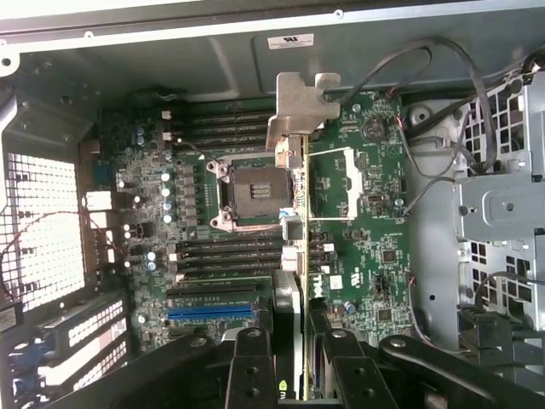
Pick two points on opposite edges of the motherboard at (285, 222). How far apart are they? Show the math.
Real size ≈ 27.8 cm
Edges: (120, 231), (404, 216)
Size in pixels = √((404 − 120)² + (231 − 216)²) = 284 px
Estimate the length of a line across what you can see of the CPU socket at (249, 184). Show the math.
Real size ≈ 7.6 cm
Edges: (247, 153), (252, 230)
Size in pixels = √((252 − 247)² + (230 − 153)²) = 77 px
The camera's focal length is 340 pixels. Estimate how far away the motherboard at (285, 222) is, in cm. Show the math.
Depth = focal length × real size ÷ size in pixels = 340 × 27.8 ÷ 284 = 33.3 cm
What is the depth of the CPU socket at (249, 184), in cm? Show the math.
Depth = focal length × real size ÷ size in pixels = 340 × 7.6 ÷ 77 = 33.6 cm
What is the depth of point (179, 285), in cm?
33.6
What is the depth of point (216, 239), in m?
0.332
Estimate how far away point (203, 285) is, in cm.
33.5
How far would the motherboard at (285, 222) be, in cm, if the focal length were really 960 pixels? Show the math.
Depth = focal length × real size ÷ size in pixels = 960 × 27.8 ÷ 284 = 94.0 cm
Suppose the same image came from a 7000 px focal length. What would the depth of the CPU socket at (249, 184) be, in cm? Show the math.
Depth = focal length × real size ÷ size in pixels = 7000 × 7.6 ÷ 77 = 690.9 cm
